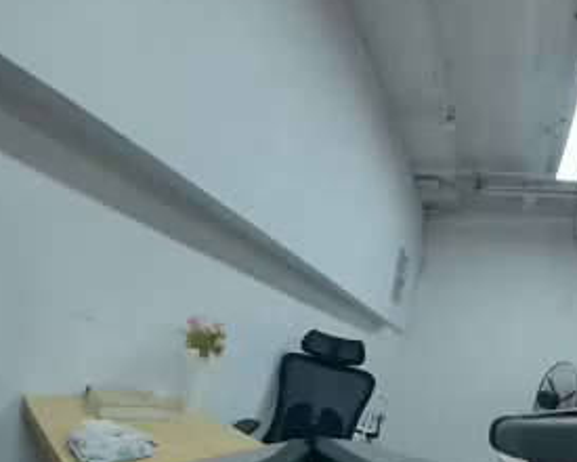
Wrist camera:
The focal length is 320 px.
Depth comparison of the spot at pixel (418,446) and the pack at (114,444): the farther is the spot at pixel (418,446).
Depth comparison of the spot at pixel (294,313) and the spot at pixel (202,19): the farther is the spot at pixel (294,313).
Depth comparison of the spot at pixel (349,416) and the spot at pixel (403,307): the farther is the spot at pixel (403,307).
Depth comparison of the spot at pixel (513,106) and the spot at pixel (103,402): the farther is the spot at pixel (513,106).
